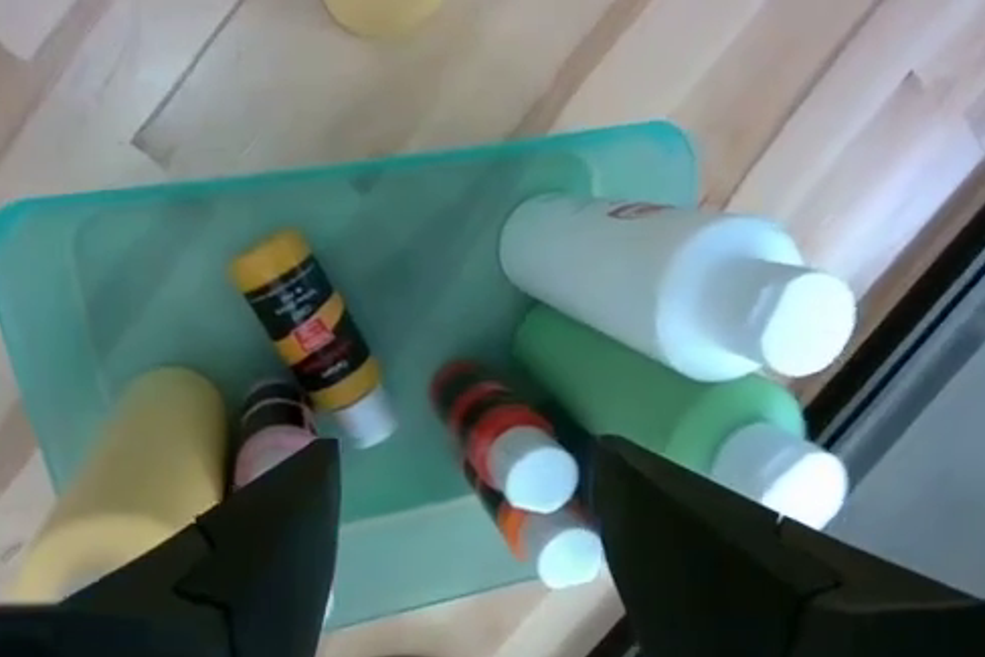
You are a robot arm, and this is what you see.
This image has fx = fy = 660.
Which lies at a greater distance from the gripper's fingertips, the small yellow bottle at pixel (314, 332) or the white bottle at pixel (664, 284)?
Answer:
small yellow bottle
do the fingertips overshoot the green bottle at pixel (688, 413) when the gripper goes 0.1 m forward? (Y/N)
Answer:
Y
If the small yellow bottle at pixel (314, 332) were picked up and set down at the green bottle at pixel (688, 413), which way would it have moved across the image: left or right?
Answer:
right
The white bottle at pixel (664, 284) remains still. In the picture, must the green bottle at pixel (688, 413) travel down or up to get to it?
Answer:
up
